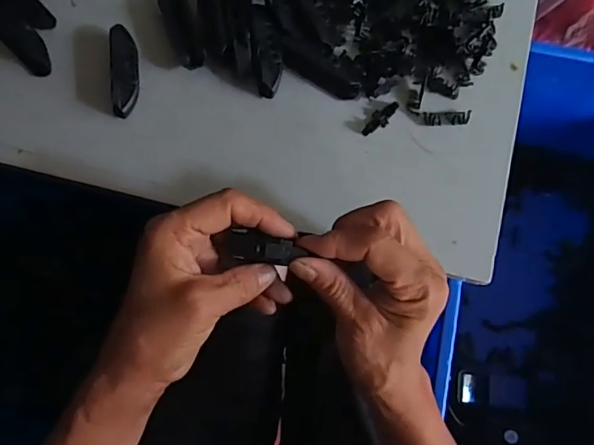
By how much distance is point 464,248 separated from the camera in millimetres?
361

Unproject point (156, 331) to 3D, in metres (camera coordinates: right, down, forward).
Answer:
(-0.072, 0.056, 0.254)

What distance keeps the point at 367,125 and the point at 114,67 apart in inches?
7.76

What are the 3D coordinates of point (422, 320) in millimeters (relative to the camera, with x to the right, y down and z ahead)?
(68, 54, 270)

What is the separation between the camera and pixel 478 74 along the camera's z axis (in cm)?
39.0

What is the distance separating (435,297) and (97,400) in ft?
0.618

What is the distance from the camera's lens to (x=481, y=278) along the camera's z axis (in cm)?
35.9

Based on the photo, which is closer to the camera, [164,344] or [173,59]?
[164,344]

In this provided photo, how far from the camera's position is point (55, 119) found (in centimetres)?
38.1

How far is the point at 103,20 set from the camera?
0.406 m

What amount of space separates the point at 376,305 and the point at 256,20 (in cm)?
23.7

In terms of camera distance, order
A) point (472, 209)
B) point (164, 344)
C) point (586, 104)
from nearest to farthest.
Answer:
point (164, 344), point (472, 209), point (586, 104)

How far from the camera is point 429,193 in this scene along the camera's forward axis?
372 millimetres

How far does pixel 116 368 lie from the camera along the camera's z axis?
0.258m

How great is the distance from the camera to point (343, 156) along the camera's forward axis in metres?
0.381

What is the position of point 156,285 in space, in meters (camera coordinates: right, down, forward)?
(-0.074, 0.033, 0.261)

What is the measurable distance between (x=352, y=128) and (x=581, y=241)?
70.8cm

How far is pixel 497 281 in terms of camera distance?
3.019 feet

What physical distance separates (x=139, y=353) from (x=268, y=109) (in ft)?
0.694

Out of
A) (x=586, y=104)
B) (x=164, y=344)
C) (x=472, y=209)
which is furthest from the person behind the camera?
(x=586, y=104)

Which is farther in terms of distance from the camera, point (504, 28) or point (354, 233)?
point (504, 28)

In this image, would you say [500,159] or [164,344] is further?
[500,159]

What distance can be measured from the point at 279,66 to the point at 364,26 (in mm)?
78
